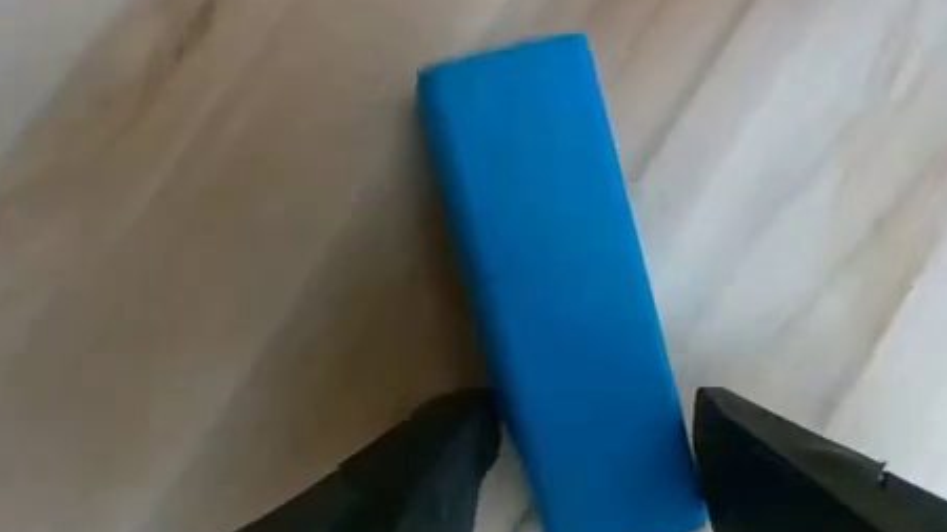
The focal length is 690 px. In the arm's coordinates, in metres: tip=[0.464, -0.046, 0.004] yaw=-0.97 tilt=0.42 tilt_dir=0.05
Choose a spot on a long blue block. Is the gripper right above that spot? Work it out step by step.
Long blue block: at (512, 101)
Going straight down, the gripper lands at: (594, 416)
Error right in the picture ≈ -0.017 m
Error up in the picture ≈ 0.044 m
Picture right, in the arm's axes = (cos(yaw), sin(yaw)) = (cos(-0.97), sin(-0.97)) = (0.565, -0.825)
Picture up, in the arm's axes = (-sin(yaw), cos(yaw)) = (0.825, 0.565)
Move = error right · picture right + error up · picture up = -0.017 · (0.565, -0.825) + 0.044 · (0.825, 0.565) = (0.027, 0.039) m
New position = tip + move = (0.464, -0.046) + (0.027, 0.039) = (0.491, -0.007) m
Distance to move = √(0.027² + 0.039²) = 0.047 m
Lined up (within 0.02 m)? 0.047 ≥ 0.02, so no
